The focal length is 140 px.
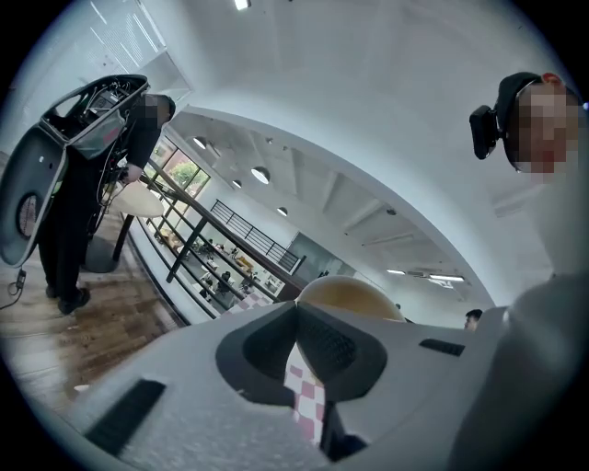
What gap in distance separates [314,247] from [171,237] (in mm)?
7370

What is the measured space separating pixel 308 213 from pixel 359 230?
2.635 m

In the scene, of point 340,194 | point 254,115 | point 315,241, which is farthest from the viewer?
point 315,241

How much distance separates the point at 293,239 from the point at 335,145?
5935 millimetres

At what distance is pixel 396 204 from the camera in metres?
1.212

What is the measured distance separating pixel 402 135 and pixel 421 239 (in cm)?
377.7

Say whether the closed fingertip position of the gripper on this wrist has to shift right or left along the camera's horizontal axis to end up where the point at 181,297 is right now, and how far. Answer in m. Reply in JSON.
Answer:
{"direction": "left", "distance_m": 1.169}

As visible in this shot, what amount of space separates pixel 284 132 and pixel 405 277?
832.2cm

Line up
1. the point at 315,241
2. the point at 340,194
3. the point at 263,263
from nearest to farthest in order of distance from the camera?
the point at 263,263 → the point at 340,194 → the point at 315,241

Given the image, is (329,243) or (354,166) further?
(329,243)

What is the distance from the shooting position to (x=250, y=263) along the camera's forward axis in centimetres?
689.8

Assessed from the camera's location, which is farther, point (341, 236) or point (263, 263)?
point (341, 236)

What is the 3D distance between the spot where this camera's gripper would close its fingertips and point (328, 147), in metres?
1.452

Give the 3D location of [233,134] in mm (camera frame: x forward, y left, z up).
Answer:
(4366, 2312, 3736)

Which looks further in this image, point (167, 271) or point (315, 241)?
point (315, 241)

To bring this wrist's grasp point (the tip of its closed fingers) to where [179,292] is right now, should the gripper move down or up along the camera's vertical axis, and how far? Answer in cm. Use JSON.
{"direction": "down", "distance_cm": 57.8}

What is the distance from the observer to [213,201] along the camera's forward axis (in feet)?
23.866

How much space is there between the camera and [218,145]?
184.58 inches

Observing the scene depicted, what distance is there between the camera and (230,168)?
5.443 m

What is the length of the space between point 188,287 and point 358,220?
5650 mm

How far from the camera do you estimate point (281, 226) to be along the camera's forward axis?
717.5 centimetres

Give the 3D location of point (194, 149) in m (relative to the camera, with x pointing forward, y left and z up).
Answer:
(4.294, 3.930, 3.313)

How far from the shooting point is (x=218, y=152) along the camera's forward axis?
183.04 inches

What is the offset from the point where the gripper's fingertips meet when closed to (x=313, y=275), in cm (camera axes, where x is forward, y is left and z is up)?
(676.4, -94.7, -209.2)

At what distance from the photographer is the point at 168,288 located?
1090 mm

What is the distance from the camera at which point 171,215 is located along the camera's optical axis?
5484 millimetres

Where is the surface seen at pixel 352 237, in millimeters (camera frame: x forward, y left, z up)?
(6974, -3056, -229)
